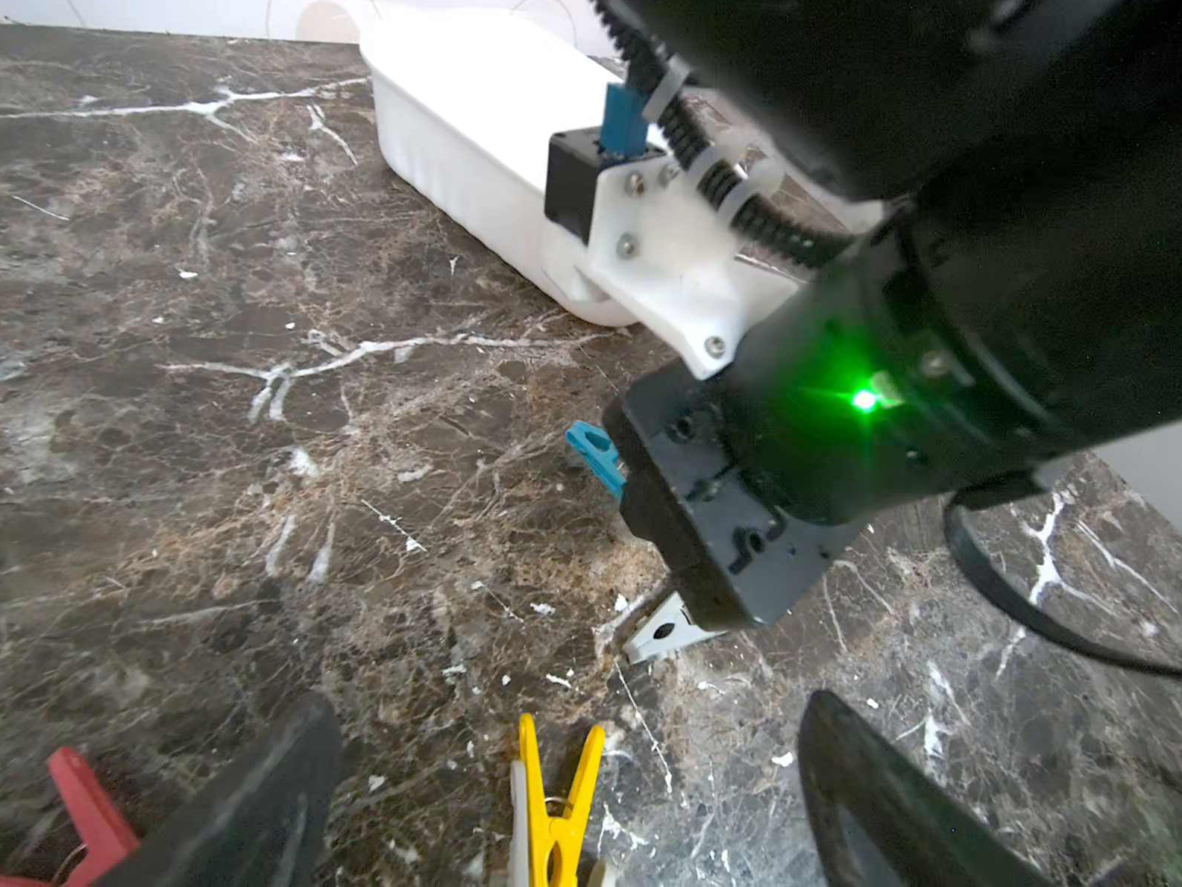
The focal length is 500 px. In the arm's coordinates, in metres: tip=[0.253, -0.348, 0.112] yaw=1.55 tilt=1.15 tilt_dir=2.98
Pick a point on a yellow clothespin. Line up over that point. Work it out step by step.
Yellow clothespin: pixel (555, 834)
Going straight down, the gripper lands at: (478, 780)
Gap right in the image ≈ 0.024 m
Gap up in the image ≈ -0.014 m
Image right, in the arm's axes = (cos(yaw), sin(yaw)) = (cos(1.55), sin(1.55)) = (0.021, 1.000)
Image up, in the arm's axes = (-sin(yaw), cos(yaw)) = (-1.000, 0.021)
Move = gap right * image right + gap up * image up = 0.024 * (0.021, 1.000) + (-0.014) * (-1.000, 0.021) = (0.015, 0.024) m
New position = tip + move = (0.253, -0.348) + (0.015, 0.024) = (0.268, -0.324) m
Distance to move = sqrt(0.015^2 + 0.024^2) = 0.028 m
Lined up already (within 0.02 m)? 0.028 >= 0.02, so no
